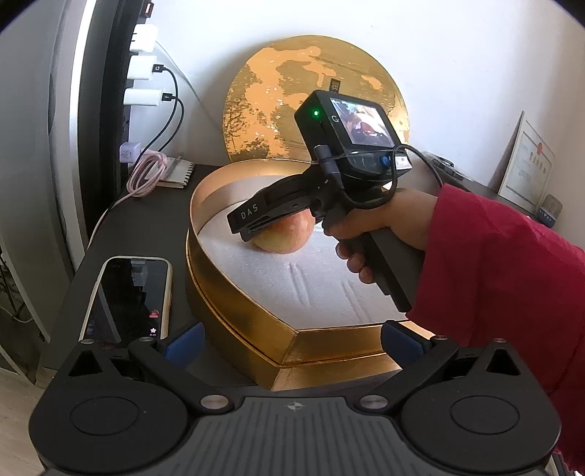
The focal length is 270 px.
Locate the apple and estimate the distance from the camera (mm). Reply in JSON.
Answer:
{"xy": [285, 236], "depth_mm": 300}

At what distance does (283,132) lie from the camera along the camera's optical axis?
0.437 metres

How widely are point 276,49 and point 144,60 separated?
22.8 cm

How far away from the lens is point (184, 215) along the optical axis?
373 mm

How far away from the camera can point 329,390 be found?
23.2 cm

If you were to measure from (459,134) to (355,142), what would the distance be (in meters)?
0.660

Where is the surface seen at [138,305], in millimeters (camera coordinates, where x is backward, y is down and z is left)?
(-224, 45, 148)

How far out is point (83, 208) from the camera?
33.8 centimetres

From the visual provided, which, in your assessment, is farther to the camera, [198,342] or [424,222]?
[424,222]

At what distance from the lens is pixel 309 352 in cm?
18.2

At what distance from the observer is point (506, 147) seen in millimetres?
670

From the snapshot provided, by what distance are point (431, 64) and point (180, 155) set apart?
626 mm

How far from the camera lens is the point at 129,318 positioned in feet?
0.689

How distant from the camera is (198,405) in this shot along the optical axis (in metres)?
0.058

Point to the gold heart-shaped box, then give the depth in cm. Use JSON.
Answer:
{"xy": [329, 341], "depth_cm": 17.8}

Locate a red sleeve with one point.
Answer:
[505,278]

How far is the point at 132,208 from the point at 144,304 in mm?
201

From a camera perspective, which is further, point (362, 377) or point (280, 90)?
point (280, 90)

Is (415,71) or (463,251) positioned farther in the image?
(415,71)

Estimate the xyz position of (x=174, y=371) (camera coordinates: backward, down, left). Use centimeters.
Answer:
(-7.2, 3.5, 3.7)

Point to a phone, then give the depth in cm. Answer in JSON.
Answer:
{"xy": [128, 297], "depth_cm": 22.7}
